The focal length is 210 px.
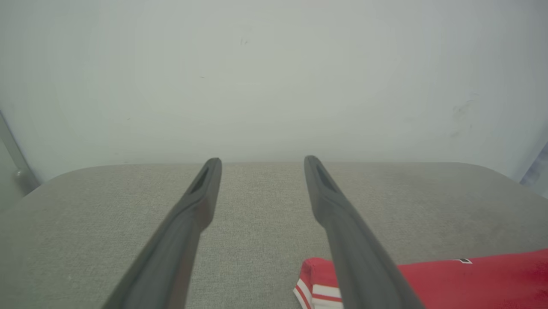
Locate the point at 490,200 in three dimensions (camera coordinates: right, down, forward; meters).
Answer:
(0.438, 0.108, 0.401)

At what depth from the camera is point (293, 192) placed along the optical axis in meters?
0.385

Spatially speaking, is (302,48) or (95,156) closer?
(302,48)

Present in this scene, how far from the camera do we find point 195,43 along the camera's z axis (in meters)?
0.521

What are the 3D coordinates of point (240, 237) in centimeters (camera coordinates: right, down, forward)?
(-4.5, 12.5, 28.7)

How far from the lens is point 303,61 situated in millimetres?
568

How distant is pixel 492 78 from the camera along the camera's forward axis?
65.2 centimetres

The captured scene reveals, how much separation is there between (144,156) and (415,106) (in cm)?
86.9

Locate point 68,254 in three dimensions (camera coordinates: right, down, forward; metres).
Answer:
(-0.258, 0.136, 0.249)

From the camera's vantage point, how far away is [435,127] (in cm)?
71.0

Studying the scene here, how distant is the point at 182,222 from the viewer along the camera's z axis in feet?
0.222

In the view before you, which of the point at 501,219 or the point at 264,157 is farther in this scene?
the point at 264,157

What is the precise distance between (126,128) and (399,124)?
844 millimetres

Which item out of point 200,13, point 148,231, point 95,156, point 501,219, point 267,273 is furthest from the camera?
point 95,156

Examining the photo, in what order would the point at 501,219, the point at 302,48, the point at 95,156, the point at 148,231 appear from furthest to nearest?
the point at 95,156 > the point at 302,48 > the point at 501,219 > the point at 148,231

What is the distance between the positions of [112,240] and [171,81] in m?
0.413

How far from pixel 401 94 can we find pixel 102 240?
783mm

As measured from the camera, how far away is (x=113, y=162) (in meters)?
0.636

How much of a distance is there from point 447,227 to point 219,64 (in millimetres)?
587

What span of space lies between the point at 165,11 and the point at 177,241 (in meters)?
0.588

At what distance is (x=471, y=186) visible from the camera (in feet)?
1.470

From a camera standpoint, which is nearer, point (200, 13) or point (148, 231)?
point (148, 231)

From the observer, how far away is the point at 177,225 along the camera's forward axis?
6.7cm
